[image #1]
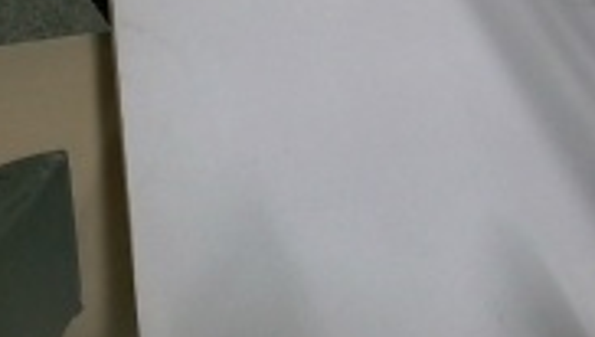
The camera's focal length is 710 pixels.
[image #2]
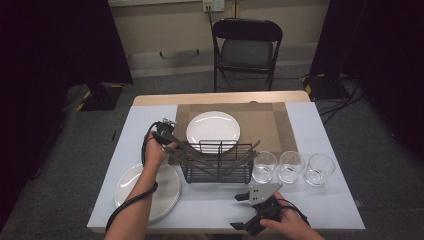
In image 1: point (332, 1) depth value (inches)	6.6
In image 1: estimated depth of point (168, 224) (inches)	5.4
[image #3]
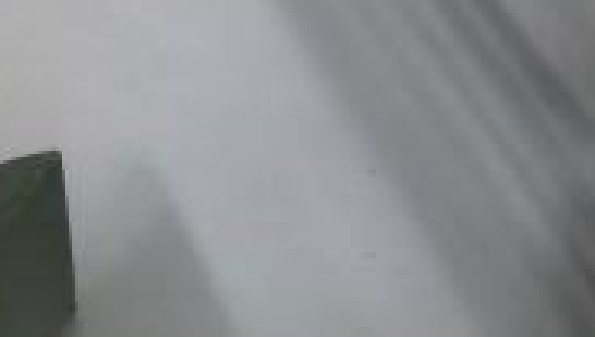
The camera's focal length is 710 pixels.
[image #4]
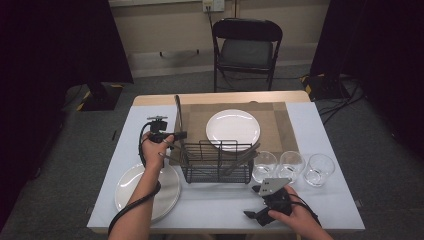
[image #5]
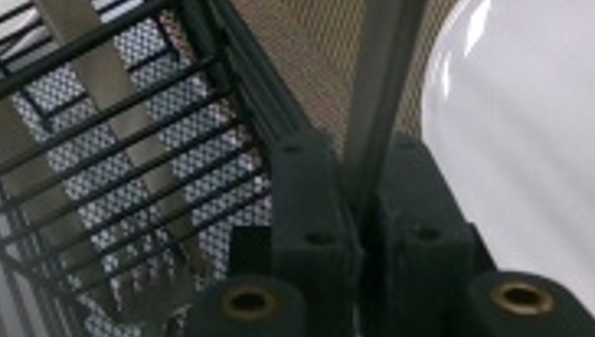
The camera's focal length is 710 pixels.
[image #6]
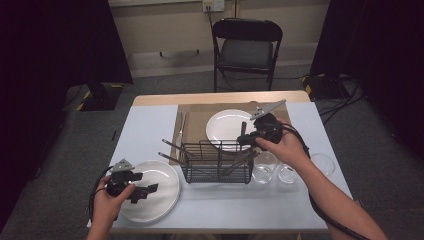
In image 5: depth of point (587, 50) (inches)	10.8
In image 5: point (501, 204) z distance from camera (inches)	9.8
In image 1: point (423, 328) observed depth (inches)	4.7
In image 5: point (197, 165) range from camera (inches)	10.8
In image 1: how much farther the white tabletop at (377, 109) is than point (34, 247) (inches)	2.5
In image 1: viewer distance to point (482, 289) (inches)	4.8
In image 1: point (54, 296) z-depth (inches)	3.5
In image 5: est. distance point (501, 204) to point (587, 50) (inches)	3.0
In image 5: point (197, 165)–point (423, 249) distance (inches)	8.0
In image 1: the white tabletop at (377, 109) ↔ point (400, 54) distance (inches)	0.7
